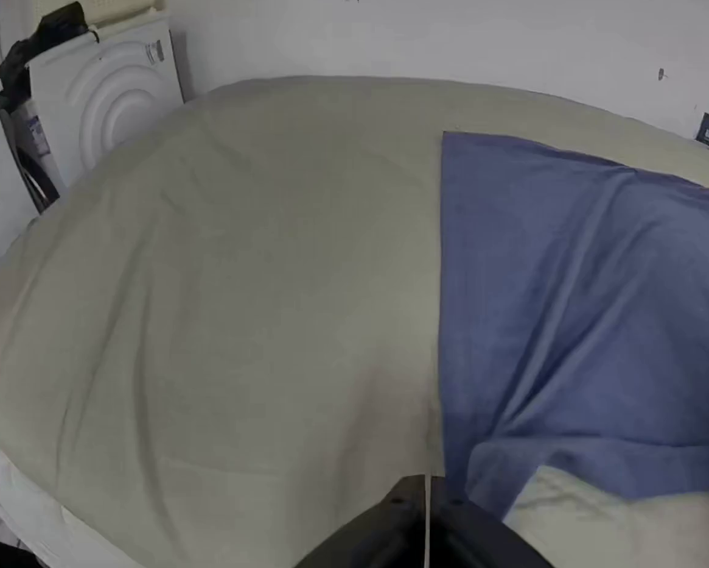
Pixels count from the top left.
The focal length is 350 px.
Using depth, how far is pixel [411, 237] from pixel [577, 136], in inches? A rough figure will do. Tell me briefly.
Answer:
Straight-line distance, pixel [411, 237] to pixel [577, 136]: 19 in.
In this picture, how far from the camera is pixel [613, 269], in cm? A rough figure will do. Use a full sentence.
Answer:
Pixel [613, 269] appears at a camera distance of 26 cm.
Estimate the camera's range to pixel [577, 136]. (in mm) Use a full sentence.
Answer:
From the lens, pixel [577, 136] is about 517 mm away.
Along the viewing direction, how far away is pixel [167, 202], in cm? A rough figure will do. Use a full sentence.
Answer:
Pixel [167, 202] appears at a camera distance of 42 cm.
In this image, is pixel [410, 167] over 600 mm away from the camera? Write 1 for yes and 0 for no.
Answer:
0
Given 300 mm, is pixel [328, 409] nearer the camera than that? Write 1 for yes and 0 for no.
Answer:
1
